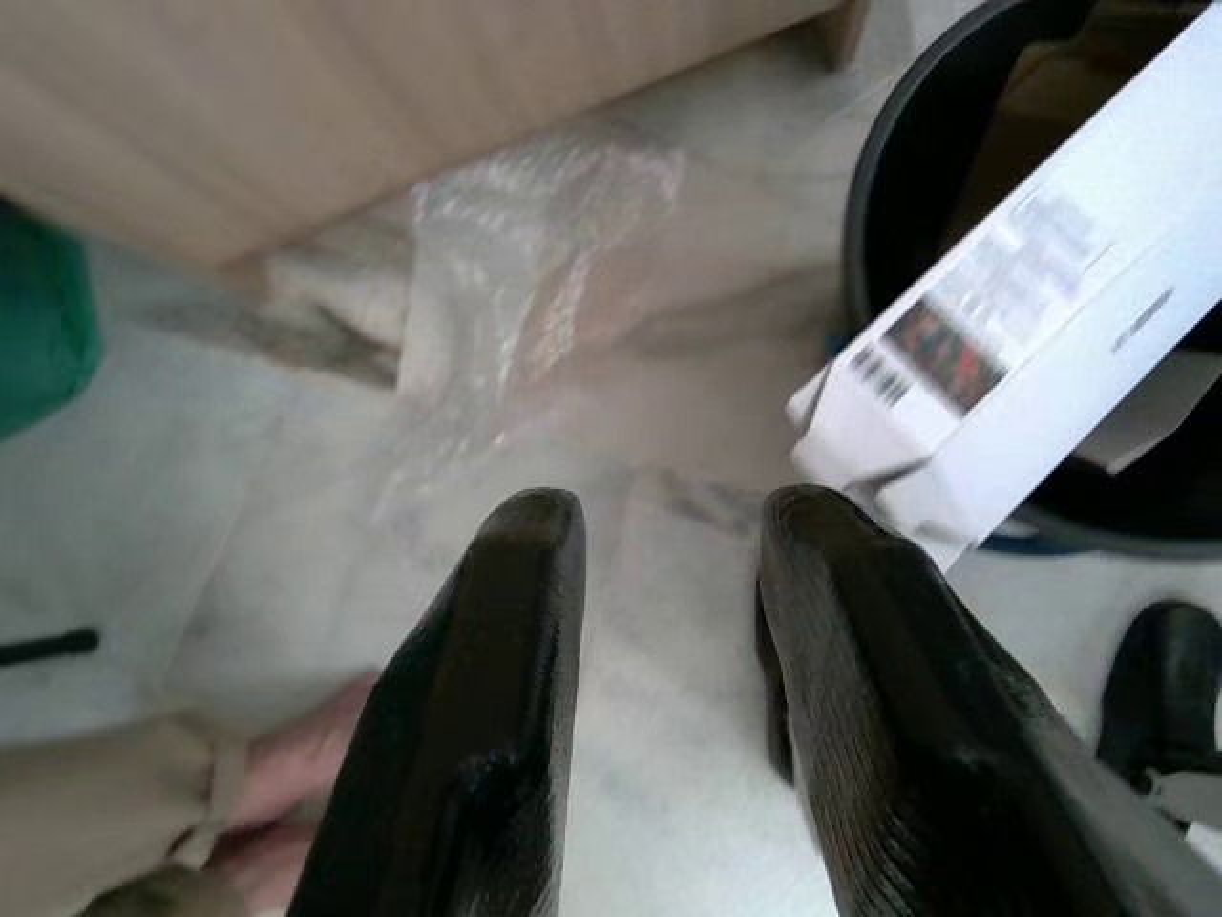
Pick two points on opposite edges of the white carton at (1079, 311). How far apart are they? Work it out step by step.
Physical size ≈ 10.1 cm
Edges: (990, 216), (1141, 378)
Size in the image = √((1141 − 990)² + (378 − 216)²) = 221 px
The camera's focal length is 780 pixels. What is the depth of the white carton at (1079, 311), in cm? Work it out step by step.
Distance = focal length × physical size / size in the image = 780 × 10.1 / 221 = 35.6 cm
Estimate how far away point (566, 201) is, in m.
0.697
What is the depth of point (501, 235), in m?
0.698
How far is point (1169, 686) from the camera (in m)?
0.570
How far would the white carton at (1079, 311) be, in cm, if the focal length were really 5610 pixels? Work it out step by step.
Distance = focal length × physical size / size in the image = 5610 × 10.1 / 221 = 256.4 cm
